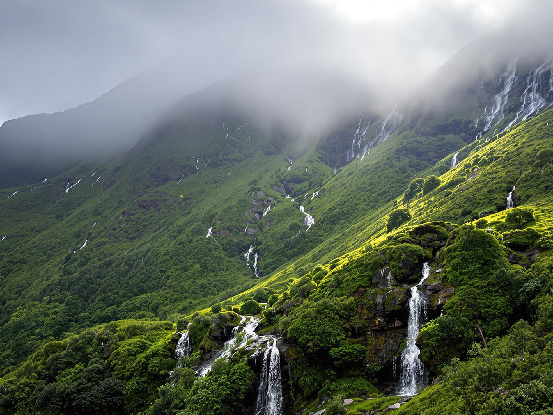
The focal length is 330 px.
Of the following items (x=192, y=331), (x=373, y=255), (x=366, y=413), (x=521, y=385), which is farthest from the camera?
(x=192, y=331)

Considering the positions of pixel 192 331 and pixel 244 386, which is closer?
pixel 244 386

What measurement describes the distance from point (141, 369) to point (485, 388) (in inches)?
2546

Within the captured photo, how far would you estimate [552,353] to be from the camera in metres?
27.4

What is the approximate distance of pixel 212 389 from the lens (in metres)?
50.4

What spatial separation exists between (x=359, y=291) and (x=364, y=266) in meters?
5.61

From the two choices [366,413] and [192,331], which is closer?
[366,413]

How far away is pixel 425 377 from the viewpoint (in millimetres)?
40691

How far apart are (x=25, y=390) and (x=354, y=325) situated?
225 ft

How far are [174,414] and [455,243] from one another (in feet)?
172

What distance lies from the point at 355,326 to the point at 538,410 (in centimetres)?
2914

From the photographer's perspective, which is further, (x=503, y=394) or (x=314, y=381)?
(x=314, y=381)

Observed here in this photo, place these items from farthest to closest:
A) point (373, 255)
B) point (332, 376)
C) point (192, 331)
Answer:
point (192, 331)
point (373, 255)
point (332, 376)

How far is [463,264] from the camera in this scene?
48.0 m

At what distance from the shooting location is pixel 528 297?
39.2 metres

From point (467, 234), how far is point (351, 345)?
2524 centimetres

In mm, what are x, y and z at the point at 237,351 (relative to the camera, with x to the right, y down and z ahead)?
(-6775, 25673, 57932)

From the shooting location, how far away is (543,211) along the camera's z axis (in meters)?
72.9

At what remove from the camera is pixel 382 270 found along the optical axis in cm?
5694

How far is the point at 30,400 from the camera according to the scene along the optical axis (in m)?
64.7

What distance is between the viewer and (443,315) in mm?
42602

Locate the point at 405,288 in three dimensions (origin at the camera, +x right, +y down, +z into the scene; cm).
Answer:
(2078, 1306, 5128)

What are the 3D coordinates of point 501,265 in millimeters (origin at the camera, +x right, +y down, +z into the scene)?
(32764, 8503, 45785)
